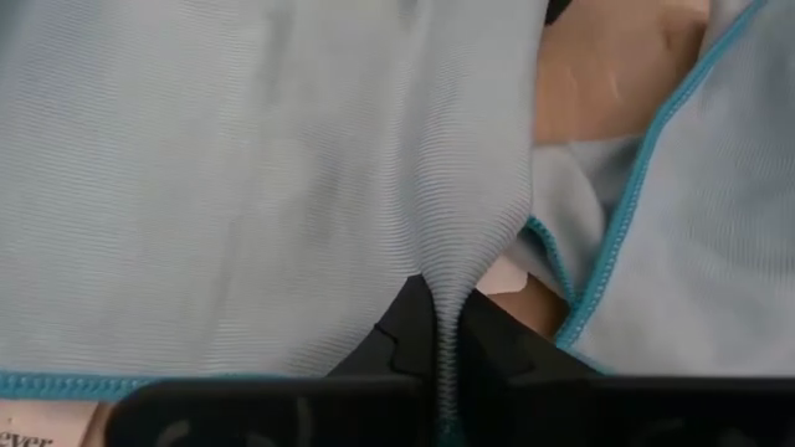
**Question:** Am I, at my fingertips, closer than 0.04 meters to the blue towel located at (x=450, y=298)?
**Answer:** yes

